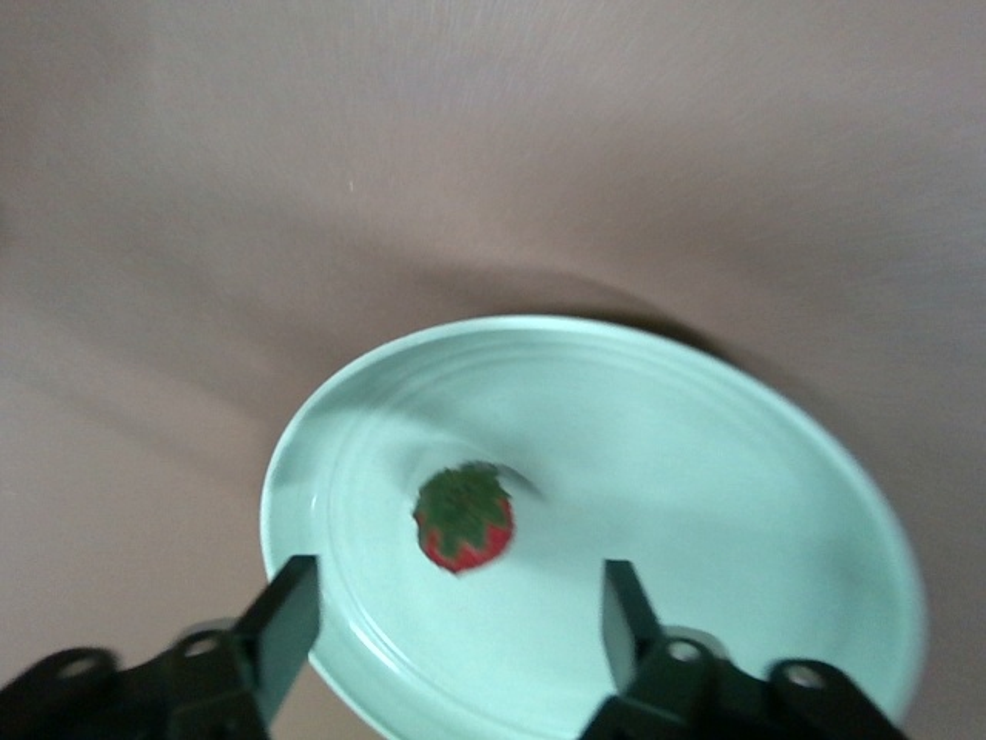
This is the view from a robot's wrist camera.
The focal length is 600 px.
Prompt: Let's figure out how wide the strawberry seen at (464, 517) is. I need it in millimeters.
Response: 30mm

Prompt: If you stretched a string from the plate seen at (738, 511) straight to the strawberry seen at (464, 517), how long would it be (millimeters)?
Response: 82mm

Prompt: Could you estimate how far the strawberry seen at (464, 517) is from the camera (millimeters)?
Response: 177mm

